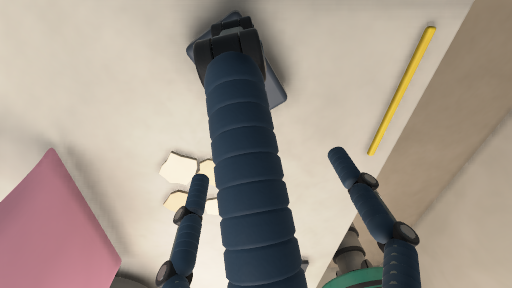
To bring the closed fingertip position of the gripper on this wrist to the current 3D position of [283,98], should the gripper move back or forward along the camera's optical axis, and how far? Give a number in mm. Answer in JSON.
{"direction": "forward", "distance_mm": 125}

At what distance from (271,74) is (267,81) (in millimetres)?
10

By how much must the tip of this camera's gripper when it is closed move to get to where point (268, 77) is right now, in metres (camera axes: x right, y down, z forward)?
(0.013, -0.078, 0.106)

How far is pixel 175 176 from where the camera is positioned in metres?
0.410

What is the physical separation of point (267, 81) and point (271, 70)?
15 mm

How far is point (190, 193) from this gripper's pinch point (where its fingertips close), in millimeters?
75

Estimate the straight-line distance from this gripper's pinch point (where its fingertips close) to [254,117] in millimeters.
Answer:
129

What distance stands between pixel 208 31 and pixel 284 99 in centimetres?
12.8

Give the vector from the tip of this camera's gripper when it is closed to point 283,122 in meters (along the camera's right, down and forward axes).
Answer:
(0.043, -0.028, 0.189)

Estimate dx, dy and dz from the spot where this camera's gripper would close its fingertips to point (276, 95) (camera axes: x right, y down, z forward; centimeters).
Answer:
(2.5, -5.8, 12.1)

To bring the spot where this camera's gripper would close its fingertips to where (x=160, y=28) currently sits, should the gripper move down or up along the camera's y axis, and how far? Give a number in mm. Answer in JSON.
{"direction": "up", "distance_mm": 136}

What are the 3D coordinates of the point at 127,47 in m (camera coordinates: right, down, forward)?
(-0.166, -0.125, 0.280)

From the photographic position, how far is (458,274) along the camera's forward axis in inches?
64.93

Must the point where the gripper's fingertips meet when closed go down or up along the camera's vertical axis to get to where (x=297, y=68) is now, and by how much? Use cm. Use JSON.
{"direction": "up", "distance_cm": 10.0}

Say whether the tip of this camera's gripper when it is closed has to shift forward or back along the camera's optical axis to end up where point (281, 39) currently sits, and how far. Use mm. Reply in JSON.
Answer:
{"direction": "forward", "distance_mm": 112}

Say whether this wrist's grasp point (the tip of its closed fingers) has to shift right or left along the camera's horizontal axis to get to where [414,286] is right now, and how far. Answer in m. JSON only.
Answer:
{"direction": "right", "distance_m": 0.068}

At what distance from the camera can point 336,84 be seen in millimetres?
331

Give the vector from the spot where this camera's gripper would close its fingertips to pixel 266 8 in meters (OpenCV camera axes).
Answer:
(0.010, -0.158, 0.090)

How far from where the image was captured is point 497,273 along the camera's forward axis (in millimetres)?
1406

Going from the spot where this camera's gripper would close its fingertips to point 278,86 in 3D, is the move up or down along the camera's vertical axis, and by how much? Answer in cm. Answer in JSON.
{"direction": "up", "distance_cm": 6.9}
